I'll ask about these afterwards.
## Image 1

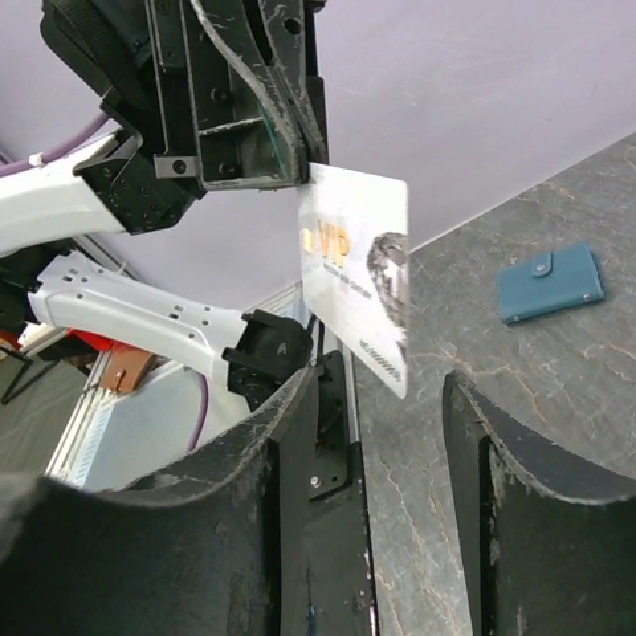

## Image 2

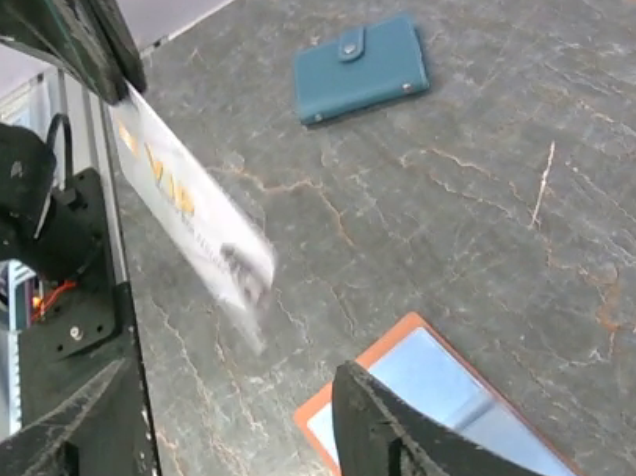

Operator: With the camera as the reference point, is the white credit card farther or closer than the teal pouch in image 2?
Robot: Closer
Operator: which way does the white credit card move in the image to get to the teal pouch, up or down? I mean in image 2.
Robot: Up
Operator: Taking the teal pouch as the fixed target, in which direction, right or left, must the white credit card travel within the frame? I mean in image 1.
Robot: Right
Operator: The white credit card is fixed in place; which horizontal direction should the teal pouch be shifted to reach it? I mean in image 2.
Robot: Left
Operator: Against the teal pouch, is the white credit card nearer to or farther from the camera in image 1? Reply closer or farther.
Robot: Closer
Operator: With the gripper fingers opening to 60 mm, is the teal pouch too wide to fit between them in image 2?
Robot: Yes
